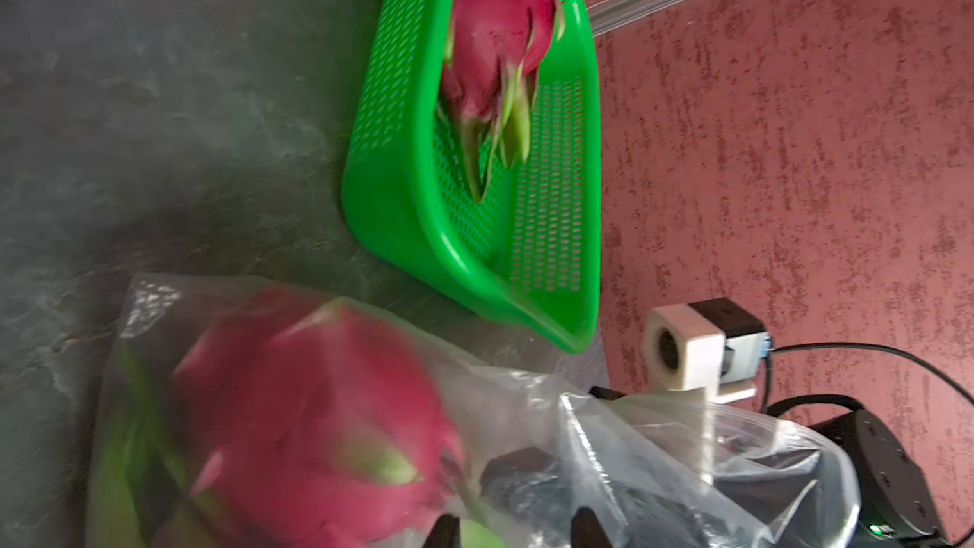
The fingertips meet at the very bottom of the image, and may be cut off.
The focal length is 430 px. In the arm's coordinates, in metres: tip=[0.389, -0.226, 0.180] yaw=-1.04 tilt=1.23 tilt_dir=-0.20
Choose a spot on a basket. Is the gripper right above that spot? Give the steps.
Basket: pixel (506, 253)
Where the gripper would land: (142, 491)
Offset right in the image ≈ 0.260 m
Offset up in the image ≈ 0.185 m
Image right, in the arm's axes = (cos(yaw), sin(yaw)) = (cos(-1.04), sin(-1.04)) = (0.506, -0.862)
Image up, in the arm's axes = (-sin(yaw), cos(yaw)) = (0.862, 0.506)
Move = offset right × image right + offset up × image up = 0.260 × (0.506, -0.862) + 0.185 × (0.862, 0.506) = (0.291, -0.131) m
New position = tip + move = (0.389, -0.226) + (0.291, -0.131) = (0.680, -0.357) m
Distance to move = √(0.291² + (-0.131)²) = 0.319 m
Lined up (within 0.02 m)? 0.319 ≥ 0.02, so no
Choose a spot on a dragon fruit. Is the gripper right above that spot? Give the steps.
Dragon fruit: pixel (506, 22)
Where the gripper would land: (142, 491)
Offset right in the image ≈ 0.118 m
Offset up in the image ≈ 0.289 m
Image right, in the arm's axes = (cos(yaw), sin(yaw)) = (cos(-1.04), sin(-1.04)) = (0.506, -0.862)
Image up, in the arm's axes = (-sin(yaw), cos(yaw)) = (0.862, 0.506)
Move = offset right × image right + offset up × image up = 0.118 × (0.506, -0.862) + 0.289 × (0.862, 0.506) = (0.309, 0.045) m
New position = tip + move = (0.389, -0.226) + (0.309, 0.045) = (0.698, -0.181) m
Distance to move = √(0.309² + 0.045²) = 0.312 m
Lined up (within 0.02 m)? 0.312 ≥ 0.02, so no
